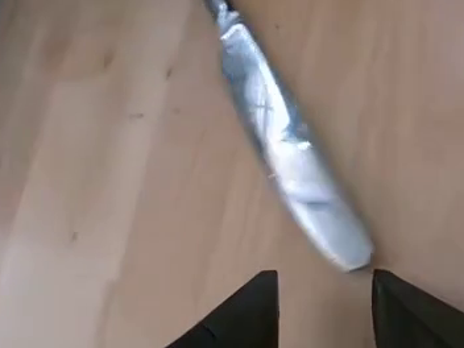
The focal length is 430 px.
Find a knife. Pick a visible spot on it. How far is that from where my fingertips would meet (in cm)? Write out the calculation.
Where the fingertips would meet: pixel (329, 295), depth ≈ 11.0 cm
Knife: pixel (322, 211), depth ≈ 12.0 cm
Forward = object depth − fingertip depth = 12.0 − 11.0 = 1.0 cm
Right of the fingertips ≈ -0.1 cm
Down from the fingertips ≈ -2.2 cm
Distance = √(forward² + right² + down²) = √(1.0² + (-0.1)² + (-2.2)²) = 2.4 cm
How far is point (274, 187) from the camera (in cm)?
13.6
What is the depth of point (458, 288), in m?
0.102
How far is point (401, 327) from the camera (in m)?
0.087
